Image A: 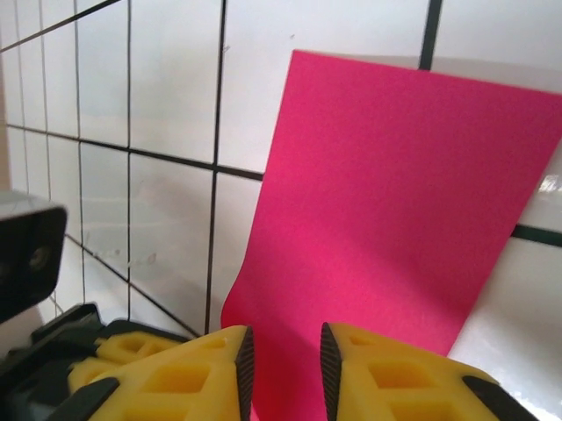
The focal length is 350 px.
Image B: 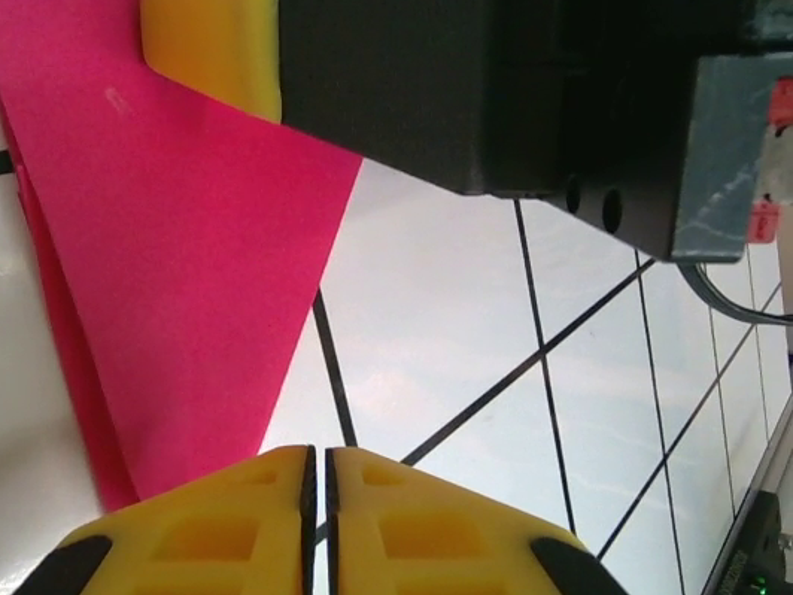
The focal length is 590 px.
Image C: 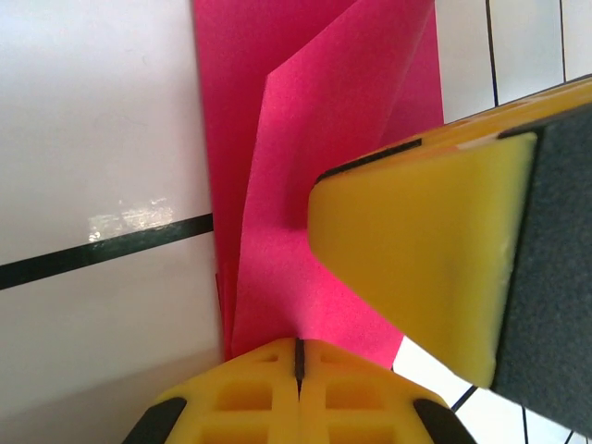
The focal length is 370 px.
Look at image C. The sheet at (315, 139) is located 0.055 m from the end effector's fingertips.
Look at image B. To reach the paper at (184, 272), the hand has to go left.
